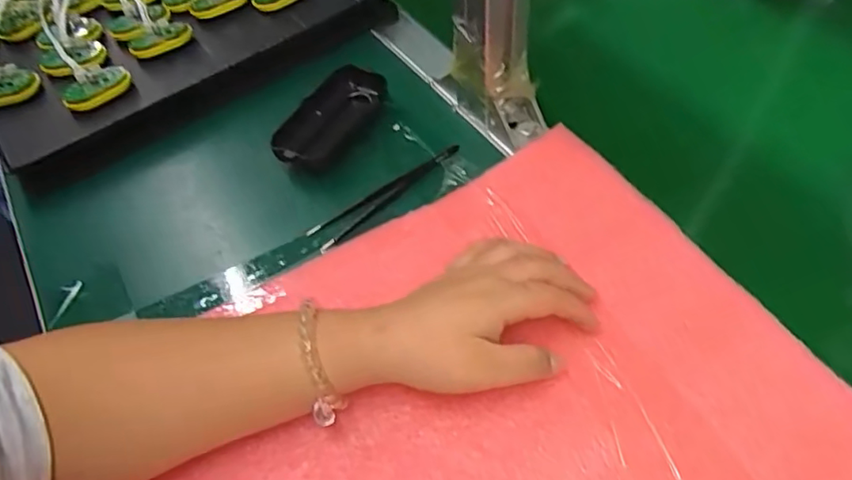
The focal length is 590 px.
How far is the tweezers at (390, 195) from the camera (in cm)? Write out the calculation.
Opposite edges: (308, 236), (459, 147)
Real size across the line of sight ≈ 13.2 cm
Size in the image = √((459 − 308)² + (236 − 147)²) = 175 px
Depth = focal length × real size / size in the image = 590 × 13.2 / 175 = 44.5 cm
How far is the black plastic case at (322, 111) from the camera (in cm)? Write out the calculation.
Opposite edges: (374, 72), (284, 163)
Real size across the line of sight ≈ 10.4 cm
Size in the image = √((374 − 284)² + (163 − 72)²) = 128 px
Depth = focal length × real size / size in the image = 590 × 10.4 / 128 = 47.9 cm
